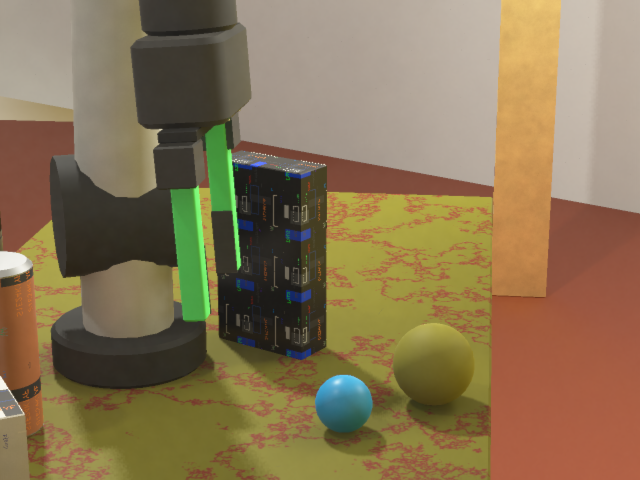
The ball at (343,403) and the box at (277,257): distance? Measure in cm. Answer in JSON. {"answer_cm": 18.6}
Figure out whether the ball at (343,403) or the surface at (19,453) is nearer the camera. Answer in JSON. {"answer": "surface at (19,453)"}
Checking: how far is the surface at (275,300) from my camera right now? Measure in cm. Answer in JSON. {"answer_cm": 113.6}
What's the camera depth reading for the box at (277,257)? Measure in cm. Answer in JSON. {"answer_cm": 112.3}
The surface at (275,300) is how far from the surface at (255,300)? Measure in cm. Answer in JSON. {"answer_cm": 2.2}
